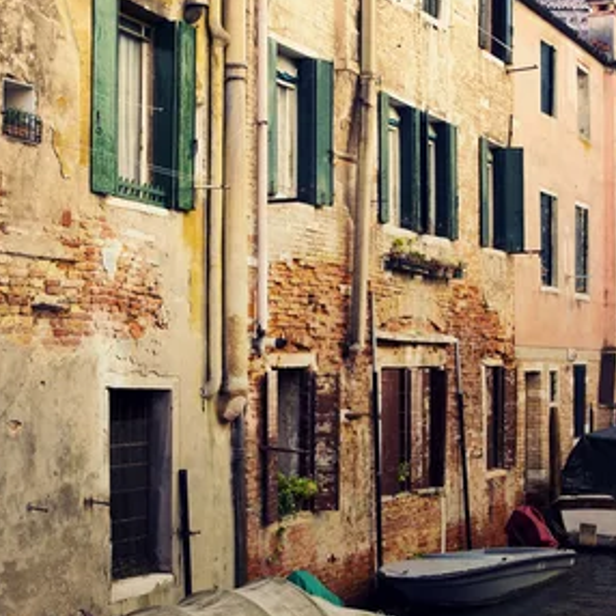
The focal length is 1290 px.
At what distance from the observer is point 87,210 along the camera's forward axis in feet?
32.8

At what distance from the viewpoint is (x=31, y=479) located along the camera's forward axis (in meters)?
9.21

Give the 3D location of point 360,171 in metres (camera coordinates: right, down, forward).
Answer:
(0.59, -1.52, 14.45)

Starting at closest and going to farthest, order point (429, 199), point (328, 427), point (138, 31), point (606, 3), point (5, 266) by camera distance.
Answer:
1. point (5, 266)
2. point (138, 31)
3. point (328, 427)
4. point (429, 199)
5. point (606, 3)

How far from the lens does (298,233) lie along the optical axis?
43.9 feet

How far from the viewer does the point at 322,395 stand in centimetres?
1382

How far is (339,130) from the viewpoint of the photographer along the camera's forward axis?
46.8 ft

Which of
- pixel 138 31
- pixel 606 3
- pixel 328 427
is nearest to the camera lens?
pixel 138 31

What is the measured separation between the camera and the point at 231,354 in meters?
11.7

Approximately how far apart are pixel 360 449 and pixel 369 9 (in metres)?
4.98

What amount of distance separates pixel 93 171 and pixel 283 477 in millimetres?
4346

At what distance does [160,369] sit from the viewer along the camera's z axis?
10982mm

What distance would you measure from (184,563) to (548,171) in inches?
490

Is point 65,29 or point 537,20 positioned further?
point 537,20

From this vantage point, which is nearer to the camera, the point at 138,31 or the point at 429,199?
the point at 138,31

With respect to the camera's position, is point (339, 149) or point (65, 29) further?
point (339, 149)

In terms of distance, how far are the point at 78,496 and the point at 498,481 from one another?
1010 centimetres

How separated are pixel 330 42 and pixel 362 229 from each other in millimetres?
2073

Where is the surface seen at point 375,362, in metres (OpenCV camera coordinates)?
(0.79, 0.64, 15.04)

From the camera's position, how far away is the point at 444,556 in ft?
50.4

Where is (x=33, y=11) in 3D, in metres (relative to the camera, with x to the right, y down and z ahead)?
(-2.00, -2.16, 9.36)

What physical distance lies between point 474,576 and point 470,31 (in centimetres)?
771

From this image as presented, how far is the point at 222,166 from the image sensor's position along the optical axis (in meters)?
11.9
